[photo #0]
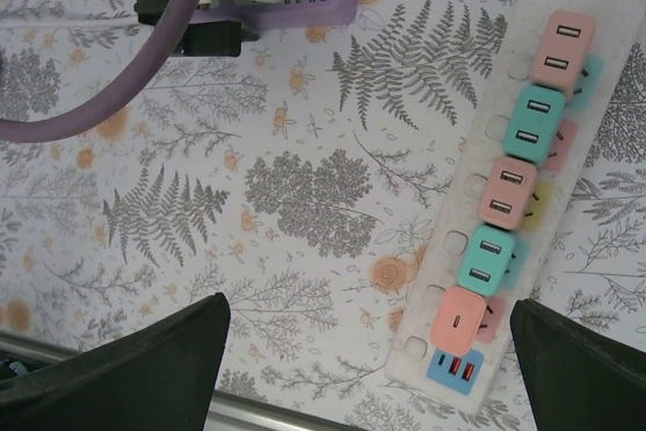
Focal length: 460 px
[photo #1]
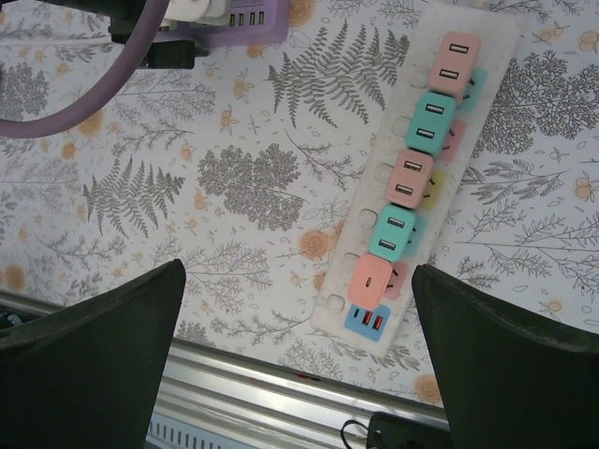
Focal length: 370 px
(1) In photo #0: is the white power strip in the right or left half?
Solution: right
